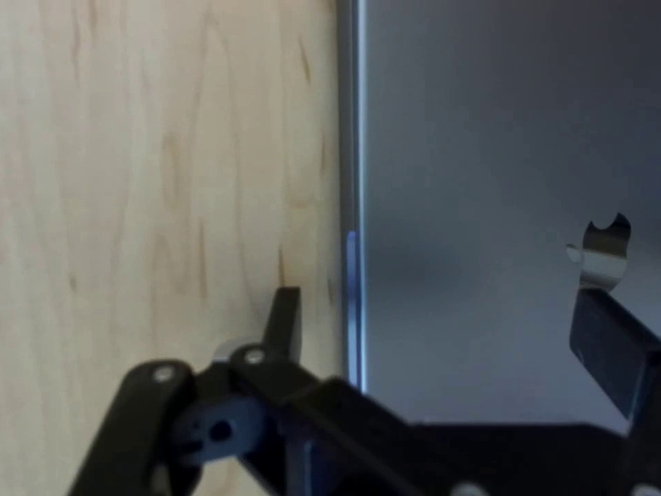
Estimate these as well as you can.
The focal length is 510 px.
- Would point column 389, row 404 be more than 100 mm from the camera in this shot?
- yep
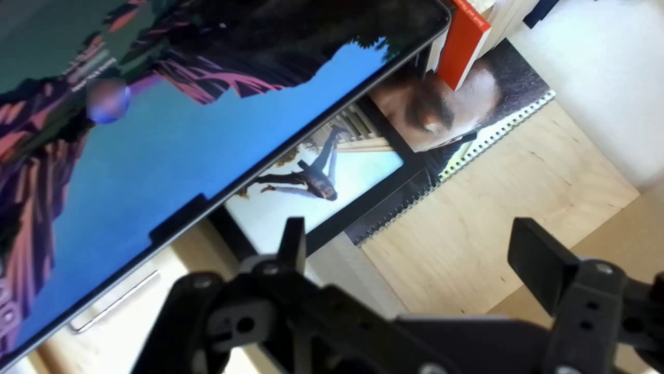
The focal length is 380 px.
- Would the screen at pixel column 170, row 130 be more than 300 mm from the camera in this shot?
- nope
